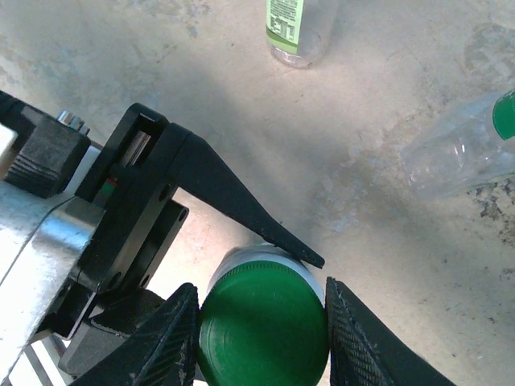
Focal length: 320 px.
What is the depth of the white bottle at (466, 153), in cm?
23.4
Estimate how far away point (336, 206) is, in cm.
30.2
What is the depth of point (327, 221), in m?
0.30
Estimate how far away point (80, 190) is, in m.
0.12
